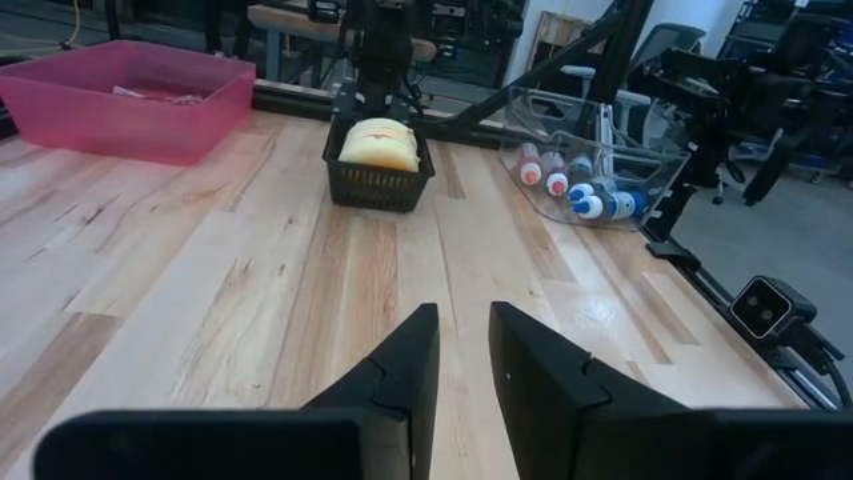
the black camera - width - 5.2cm.
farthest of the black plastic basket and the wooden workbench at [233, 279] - The black plastic basket.
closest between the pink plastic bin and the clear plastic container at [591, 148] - The pink plastic bin.
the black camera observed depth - 37.6cm.
